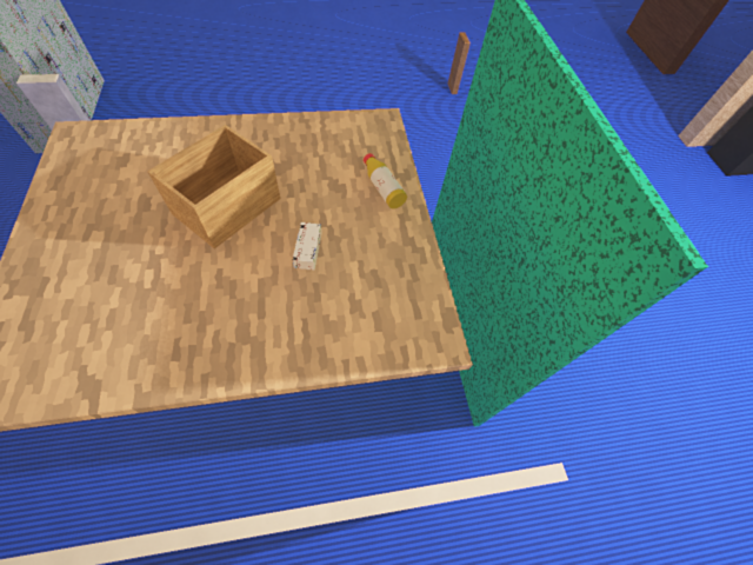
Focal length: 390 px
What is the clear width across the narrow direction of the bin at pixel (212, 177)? 13.6 cm
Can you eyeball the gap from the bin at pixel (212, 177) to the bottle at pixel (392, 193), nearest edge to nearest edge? 22.3 cm
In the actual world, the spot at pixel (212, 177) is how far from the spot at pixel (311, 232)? 29.0 cm
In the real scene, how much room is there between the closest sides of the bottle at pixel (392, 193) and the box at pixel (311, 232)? 17.2 cm
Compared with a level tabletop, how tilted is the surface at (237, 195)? 90 degrees
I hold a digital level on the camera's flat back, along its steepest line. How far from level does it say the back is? 31 degrees
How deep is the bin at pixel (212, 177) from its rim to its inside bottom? 12.6 cm
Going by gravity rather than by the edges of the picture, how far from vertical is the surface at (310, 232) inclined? 90 degrees
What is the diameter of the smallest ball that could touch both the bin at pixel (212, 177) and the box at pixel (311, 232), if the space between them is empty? 10.9 cm
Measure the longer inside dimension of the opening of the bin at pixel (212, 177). 18.8 cm
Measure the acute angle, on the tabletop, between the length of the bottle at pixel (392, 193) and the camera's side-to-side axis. 63 degrees
